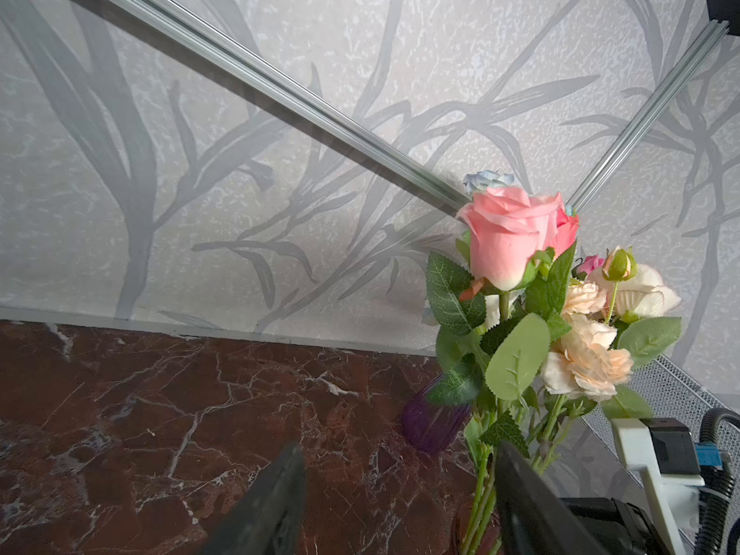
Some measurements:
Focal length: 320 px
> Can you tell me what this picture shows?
A bunch of pink, peach and cream flowers with green leaves stands in front of a patterned grey wall, with metal rails behind and dark gripper fingers at the bottom edge.
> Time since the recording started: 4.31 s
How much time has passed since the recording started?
4.31 s
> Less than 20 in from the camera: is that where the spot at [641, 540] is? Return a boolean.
True
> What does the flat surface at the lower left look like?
It is a dark reddish-brown, marble-patterned surface with pale veins.
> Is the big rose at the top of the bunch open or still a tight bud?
It is partly open, with its outer petals curling back.
